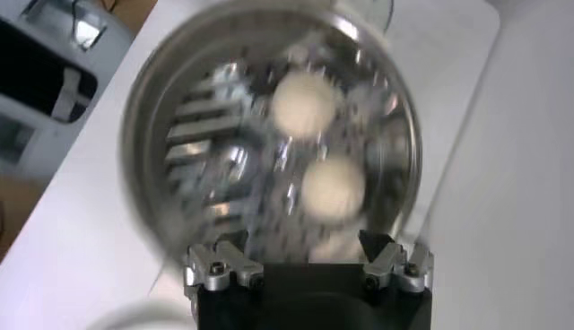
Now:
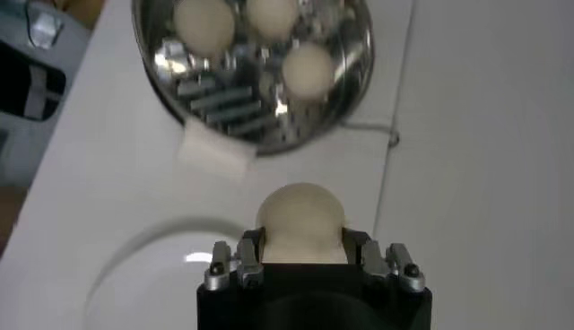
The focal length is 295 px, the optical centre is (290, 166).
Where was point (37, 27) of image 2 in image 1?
[80, 27]
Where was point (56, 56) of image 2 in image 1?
[92, 59]
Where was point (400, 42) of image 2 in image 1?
[453, 123]
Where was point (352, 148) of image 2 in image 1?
hidden
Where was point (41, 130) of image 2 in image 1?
[66, 132]
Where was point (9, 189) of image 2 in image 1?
[27, 184]
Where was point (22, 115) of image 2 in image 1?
[50, 115]
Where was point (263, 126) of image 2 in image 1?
[266, 244]
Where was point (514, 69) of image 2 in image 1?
out of view
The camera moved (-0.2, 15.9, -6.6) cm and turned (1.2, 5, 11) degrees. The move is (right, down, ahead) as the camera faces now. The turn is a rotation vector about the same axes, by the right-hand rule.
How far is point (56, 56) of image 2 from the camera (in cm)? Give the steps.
In image 1: (92, 59)
Lens distortion: small
Without the rotation = (92, 59) rotated by (-1.2, -5, -11) degrees = (36, 103)
Shift in y = 103 − 56 = 47 px
Pixels from centre = 103 − 166 = -63 px
Depth = (focal length × move down − pixels from centre × move ahead) / shift = (295 × 15.9 − (-63) × (-6.6)) / 47 = (4690.5 − 415.8) / 47 = 4274.7 / 47 = 91.0 cm
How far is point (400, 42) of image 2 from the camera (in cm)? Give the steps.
In image 1: (453, 123)
Lens distortion: small
Without the rotation = (453, 123) rotated by (-1.2, -5, -11) degrees = (411, 104)
Shift in y = 104 − 42 = 62 px
Pixels from centre = 104 − 166 = -62 px
Depth = (focal length × move down − pixels from centre × move ahead) / shift = (295 × 15.9 − (-62) × (-6.6)) / 62 = (4690.5 − 409.2) / 62 = 4281.3 / 62 = 69.1 cm
